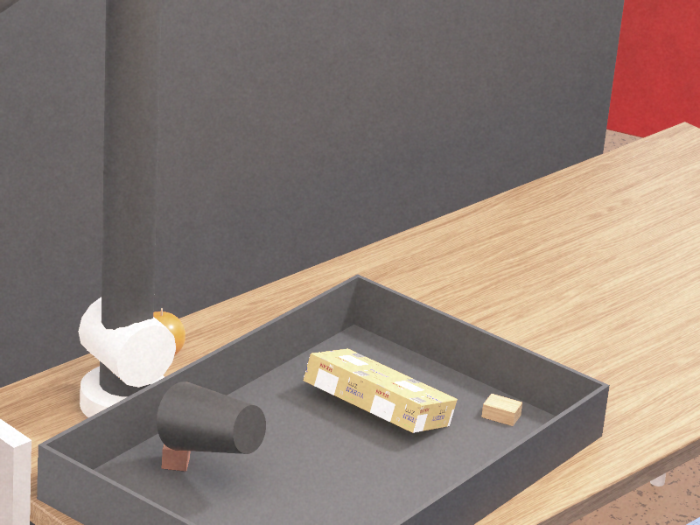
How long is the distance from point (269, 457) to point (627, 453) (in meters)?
0.451

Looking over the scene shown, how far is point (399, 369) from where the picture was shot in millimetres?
3218

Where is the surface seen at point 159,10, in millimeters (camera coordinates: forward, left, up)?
(2822, 217, 288)

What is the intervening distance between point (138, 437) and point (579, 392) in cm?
55.7

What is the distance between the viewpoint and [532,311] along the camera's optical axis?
3.392m

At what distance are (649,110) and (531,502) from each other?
1.990m

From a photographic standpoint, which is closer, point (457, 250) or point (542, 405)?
point (542, 405)

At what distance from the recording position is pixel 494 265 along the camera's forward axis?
11.491 feet

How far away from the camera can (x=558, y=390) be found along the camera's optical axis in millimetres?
3128

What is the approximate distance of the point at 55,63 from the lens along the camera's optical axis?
3.184 m

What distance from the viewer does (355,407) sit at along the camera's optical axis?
3.126 m

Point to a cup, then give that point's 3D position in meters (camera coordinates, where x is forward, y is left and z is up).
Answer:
[208, 421], at (2.871, 0.164, -0.184)

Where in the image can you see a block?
(501,409)

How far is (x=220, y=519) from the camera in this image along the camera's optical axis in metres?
2.881

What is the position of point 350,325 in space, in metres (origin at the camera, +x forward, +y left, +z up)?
(3.307, -0.001, -0.084)

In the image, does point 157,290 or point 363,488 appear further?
point 157,290

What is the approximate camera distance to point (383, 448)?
3.045 metres

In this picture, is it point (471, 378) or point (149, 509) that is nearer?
point (149, 509)

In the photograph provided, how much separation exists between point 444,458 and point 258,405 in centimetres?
25.1
